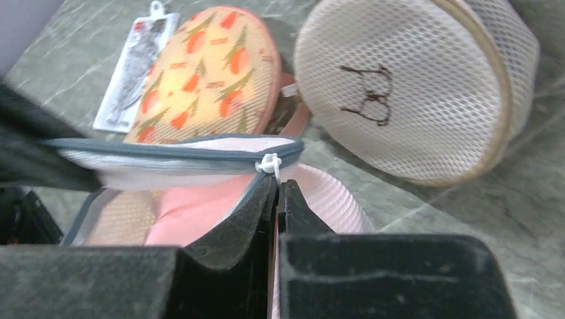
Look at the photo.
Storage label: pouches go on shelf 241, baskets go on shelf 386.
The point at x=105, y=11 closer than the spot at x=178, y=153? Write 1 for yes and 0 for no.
0

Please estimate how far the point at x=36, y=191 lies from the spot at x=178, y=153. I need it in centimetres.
~45.8 centimetres

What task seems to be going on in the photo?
Opening or closing a pouch

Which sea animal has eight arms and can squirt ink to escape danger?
An octopus

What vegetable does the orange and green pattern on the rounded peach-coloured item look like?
Carrots

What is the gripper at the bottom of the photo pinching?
A small white pull or tab

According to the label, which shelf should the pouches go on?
The pouches should go on shelf 241.

